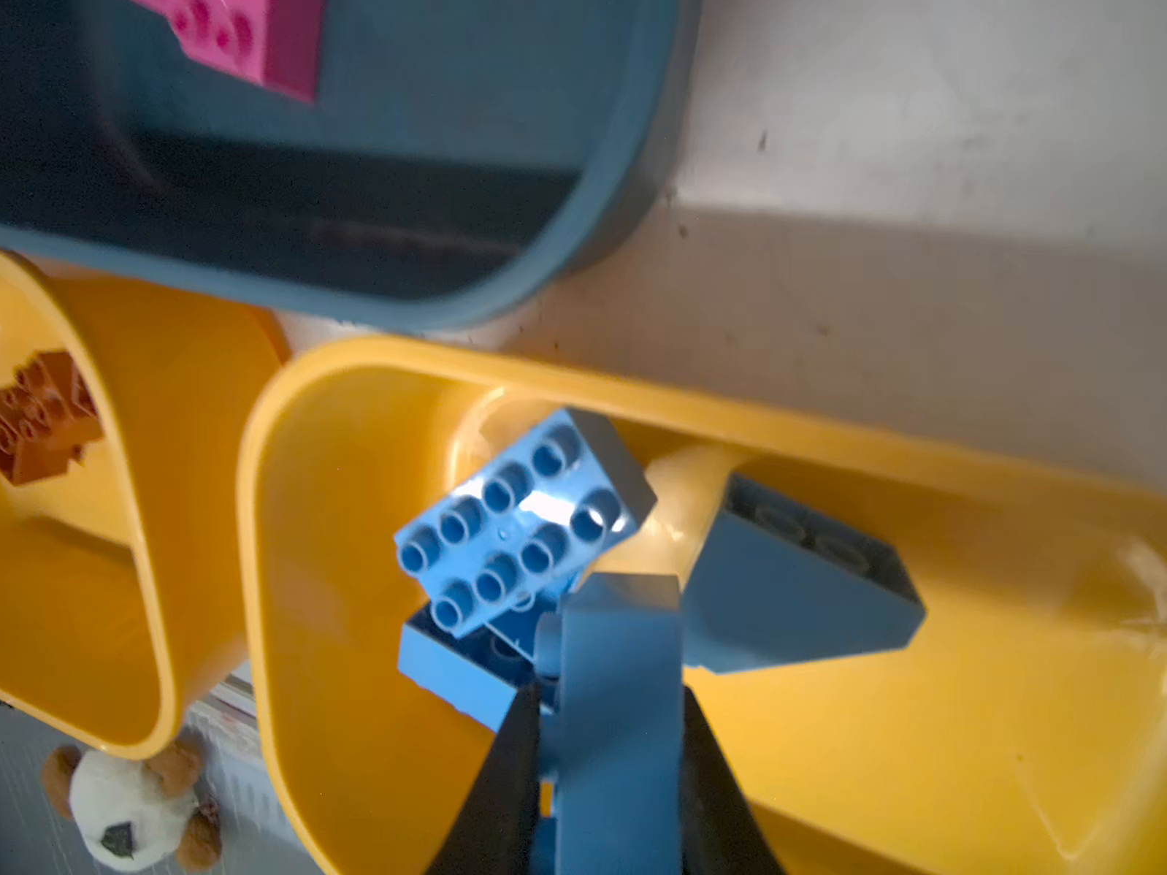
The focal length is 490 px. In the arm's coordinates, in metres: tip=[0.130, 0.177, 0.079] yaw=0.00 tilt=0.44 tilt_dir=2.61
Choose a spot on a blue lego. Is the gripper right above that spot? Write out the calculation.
Blue lego: pixel (618, 682)
Spot straight below the gripper: (599, 709)
Error right in the picture: about 0.008 m
Error up in the picture: about 0.017 m
Picture right, in the arm's axes = (cos(yaw), sin(yaw)) = (cos(0.00), sin(0.00)) = (1.000, 0.000)
Picture up, in the arm's axes = (-sin(yaw), cos(yaw)) = (0.000, 1.000)
Move = error right * picture right + error up * picture up = 0.008 * (1.000, 0.000) + 0.017 * (0.000, 1.000) = (0.008, 0.017) m
Goal = tip + move = (0.130, 0.177) + (0.008, 0.017) = (0.138, 0.194) m
Length of the move = sqrt(0.008^2 + 0.017^2) = 0.019 m
Lined up (within 0.02 m)? 0.019 < 0.02, so yes
